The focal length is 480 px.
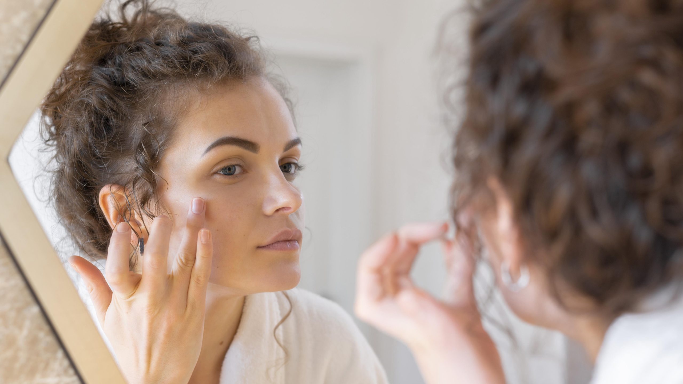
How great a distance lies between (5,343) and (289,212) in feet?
0.77

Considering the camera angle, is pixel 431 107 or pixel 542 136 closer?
pixel 542 136

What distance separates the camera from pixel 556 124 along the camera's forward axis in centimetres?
21

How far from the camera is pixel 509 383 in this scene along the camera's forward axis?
0.94 ft

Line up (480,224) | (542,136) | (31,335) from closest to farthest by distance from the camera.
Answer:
(542,136) < (480,224) < (31,335)

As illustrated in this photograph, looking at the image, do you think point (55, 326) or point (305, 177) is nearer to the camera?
point (55, 326)

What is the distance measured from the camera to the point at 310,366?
478 millimetres

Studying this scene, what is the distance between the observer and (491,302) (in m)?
0.28

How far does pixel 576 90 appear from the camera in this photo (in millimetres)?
203

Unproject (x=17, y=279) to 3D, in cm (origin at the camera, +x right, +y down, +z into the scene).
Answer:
(-25, 7, 37)

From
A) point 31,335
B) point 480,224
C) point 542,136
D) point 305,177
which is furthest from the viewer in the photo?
point 305,177

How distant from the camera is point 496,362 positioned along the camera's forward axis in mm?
263

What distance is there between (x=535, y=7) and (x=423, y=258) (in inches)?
9.6

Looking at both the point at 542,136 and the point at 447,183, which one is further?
the point at 447,183

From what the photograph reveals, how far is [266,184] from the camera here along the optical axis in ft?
1.31

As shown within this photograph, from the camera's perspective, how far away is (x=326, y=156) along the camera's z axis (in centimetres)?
50

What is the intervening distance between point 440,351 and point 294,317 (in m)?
0.27

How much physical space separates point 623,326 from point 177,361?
1.01ft

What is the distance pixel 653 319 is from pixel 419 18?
1.03 ft

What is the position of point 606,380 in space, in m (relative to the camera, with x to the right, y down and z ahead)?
(0.13, 0.09, 0.24)

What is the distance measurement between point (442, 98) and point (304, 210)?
0.65 ft

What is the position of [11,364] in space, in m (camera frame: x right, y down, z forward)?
(-0.25, 0.13, 0.37)

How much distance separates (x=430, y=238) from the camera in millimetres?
281
